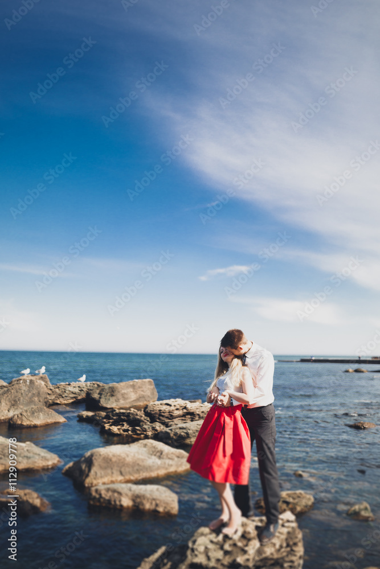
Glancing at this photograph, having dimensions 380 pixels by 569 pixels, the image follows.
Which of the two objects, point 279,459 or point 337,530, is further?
point 279,459

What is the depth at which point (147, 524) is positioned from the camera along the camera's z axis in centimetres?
642

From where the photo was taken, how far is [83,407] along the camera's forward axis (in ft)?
66.2

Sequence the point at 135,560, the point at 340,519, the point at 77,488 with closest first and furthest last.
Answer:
1. the point at 135,560
2. the point at 340,519
3. the point at 77,488

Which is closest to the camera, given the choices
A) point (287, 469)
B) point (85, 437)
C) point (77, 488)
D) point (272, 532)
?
point (272, 532)

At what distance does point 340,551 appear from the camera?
5.60 metres

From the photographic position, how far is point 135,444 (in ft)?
32.9

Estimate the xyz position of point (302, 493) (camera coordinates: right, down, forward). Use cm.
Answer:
(234, 433, 726)

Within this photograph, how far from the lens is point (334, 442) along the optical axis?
1251cm

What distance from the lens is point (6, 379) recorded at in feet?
117

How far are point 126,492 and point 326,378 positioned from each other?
4337 cm

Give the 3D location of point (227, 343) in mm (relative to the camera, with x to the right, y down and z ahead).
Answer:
(537, 842, 5000)

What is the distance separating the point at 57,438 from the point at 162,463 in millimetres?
5399

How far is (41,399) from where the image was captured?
16.6m

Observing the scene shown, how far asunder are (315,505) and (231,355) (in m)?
4.64

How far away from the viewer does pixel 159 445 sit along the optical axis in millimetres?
9844

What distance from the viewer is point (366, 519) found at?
22.0 ft

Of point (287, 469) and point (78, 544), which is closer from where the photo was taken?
point (78, 544)

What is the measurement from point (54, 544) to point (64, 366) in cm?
5706

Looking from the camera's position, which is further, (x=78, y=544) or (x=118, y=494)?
(x=118, y=494)

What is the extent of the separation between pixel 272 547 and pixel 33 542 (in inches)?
162

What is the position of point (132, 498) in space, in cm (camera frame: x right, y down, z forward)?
(-116, 430, 704)

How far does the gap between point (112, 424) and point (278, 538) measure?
10236 mm
